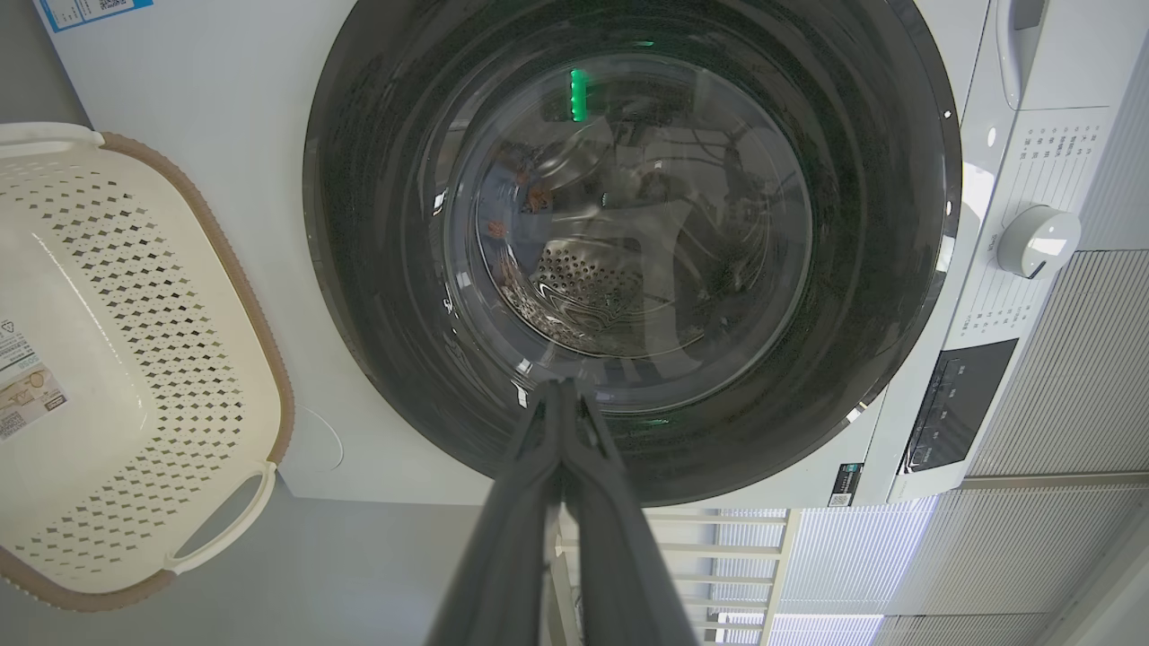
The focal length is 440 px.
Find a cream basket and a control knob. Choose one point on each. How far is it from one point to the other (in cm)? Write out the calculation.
Cream basket: pixel (117, 359), depth ≈ 37.6 cm
Control knob: pixel (1038, 240), depth ≈ 28.6 cm
Gap across the image ≈ 73.1 cm
Depth gap = 37.6 − 28.6 = 9.0 cm
Distance = √(gap across the image² + depth gap²) = √(73.1² + 9.0²) = 73.7 cm
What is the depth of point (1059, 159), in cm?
27.7
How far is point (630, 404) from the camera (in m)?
0.408
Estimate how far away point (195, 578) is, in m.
0.430
